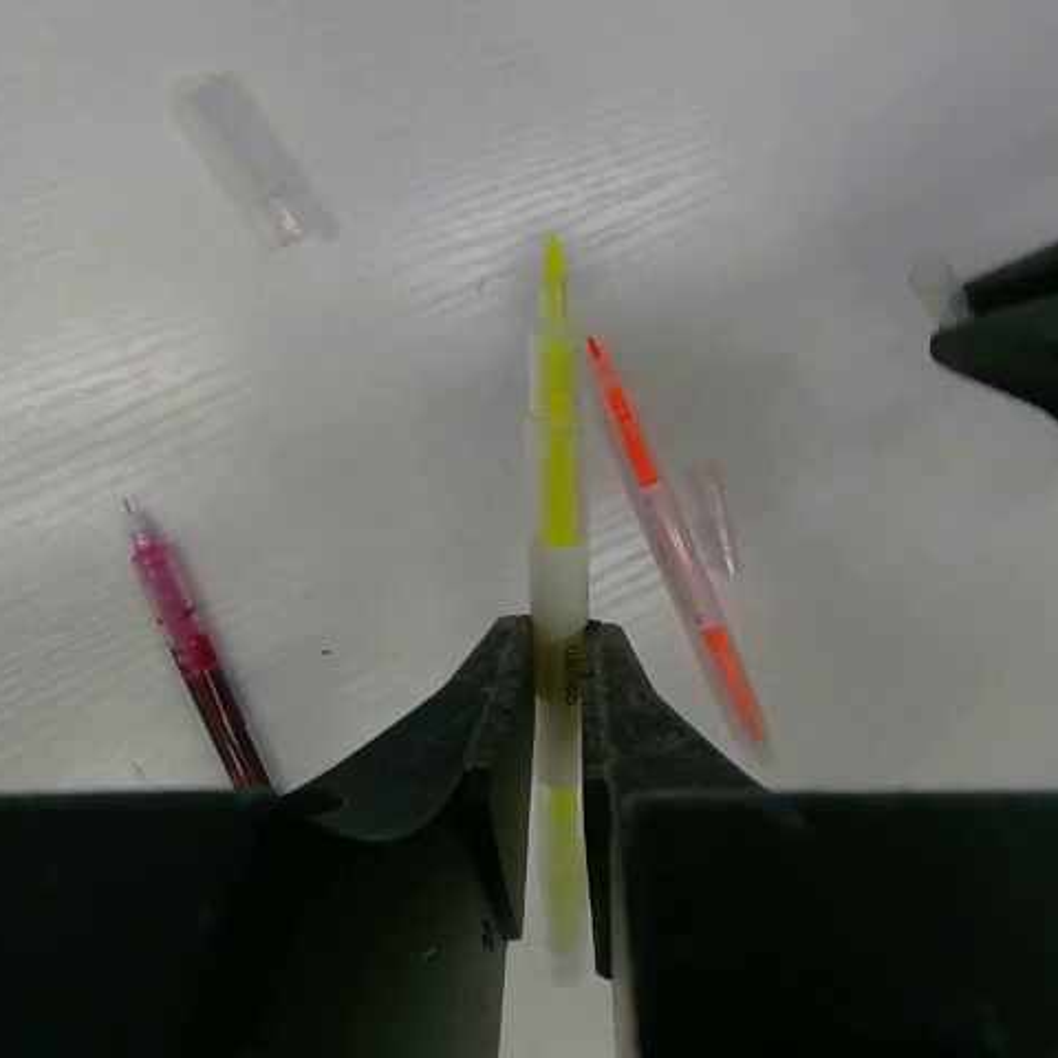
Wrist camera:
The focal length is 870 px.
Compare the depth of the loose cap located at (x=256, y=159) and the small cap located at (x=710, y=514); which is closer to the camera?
That's the loose cap.
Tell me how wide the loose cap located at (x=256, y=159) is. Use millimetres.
Around 19 mm, I'd say.
